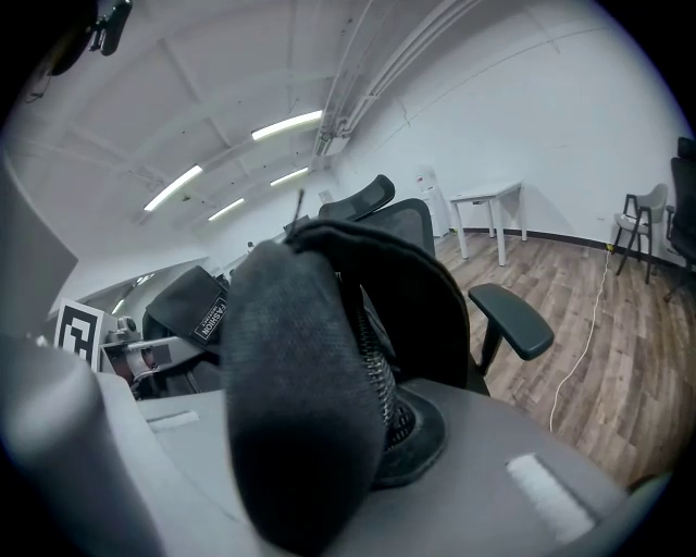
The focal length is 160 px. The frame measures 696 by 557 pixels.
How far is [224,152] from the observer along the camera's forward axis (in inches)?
96.78

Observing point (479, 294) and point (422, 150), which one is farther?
point (422, 150)

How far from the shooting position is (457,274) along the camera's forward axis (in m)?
1.595

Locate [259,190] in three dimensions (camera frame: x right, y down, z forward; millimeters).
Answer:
(-2971, -3021, 4737)

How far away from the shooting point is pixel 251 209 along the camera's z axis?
4.959 metres

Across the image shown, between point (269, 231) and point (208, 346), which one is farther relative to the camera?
point (269, 231)

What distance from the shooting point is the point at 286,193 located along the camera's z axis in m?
5.278

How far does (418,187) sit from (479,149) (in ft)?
4.664

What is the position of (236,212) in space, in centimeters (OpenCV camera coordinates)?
(-383.1, -234.9, 480.0)

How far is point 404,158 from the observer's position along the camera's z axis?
8.894 ft

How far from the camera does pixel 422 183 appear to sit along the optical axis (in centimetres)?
248.6

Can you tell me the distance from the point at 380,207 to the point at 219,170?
463.2cm

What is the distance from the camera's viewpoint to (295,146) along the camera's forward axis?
147.81 inches

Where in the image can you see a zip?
[378, 369]

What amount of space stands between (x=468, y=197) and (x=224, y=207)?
6017mm

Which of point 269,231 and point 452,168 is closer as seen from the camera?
point 452,168

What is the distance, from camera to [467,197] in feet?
4.325

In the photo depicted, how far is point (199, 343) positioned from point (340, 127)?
14.698 feet
